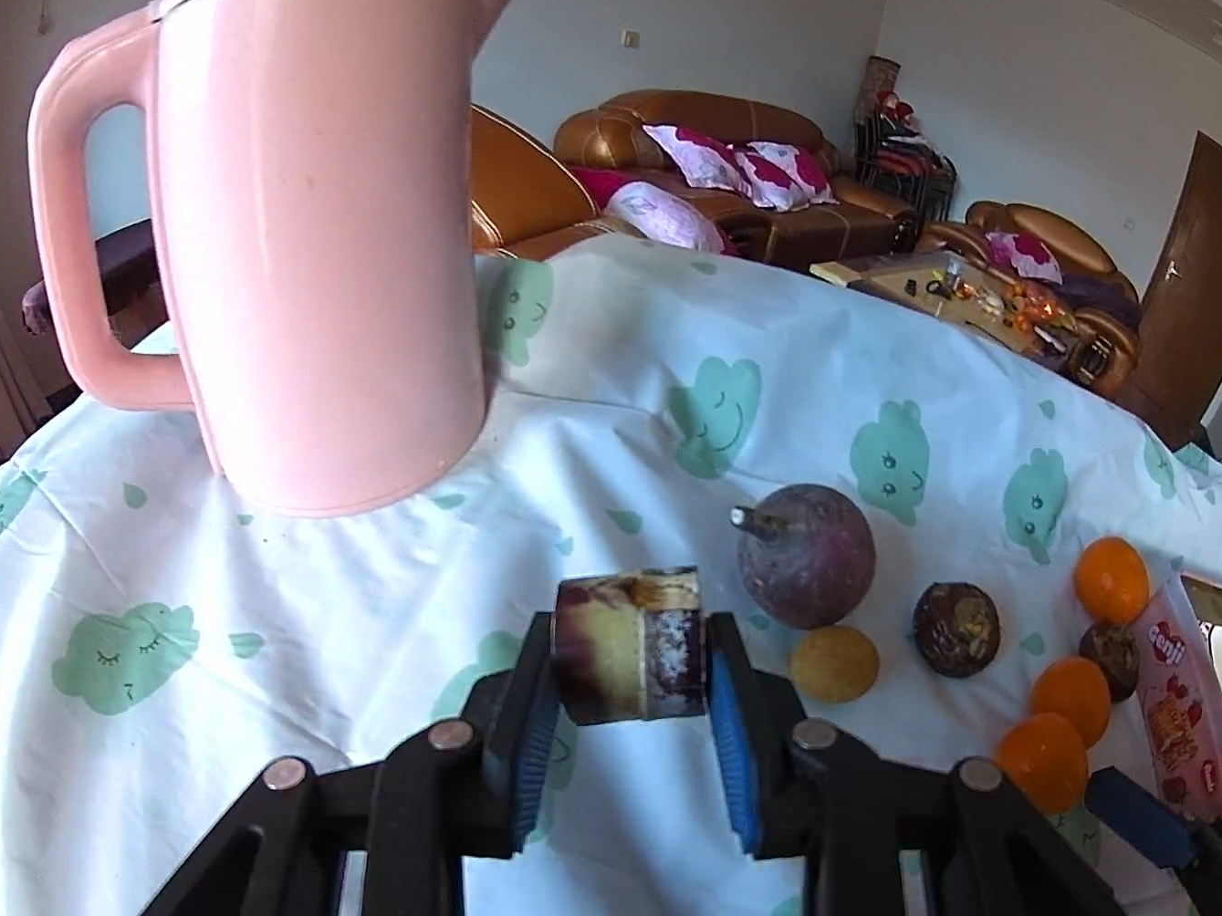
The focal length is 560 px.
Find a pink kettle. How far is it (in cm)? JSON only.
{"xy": [299, 85], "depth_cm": 10.7}
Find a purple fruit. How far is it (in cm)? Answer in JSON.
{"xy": [807, 546], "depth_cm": 16.9}
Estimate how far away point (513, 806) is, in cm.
6.8
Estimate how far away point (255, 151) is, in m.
0.114
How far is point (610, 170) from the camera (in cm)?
202.4
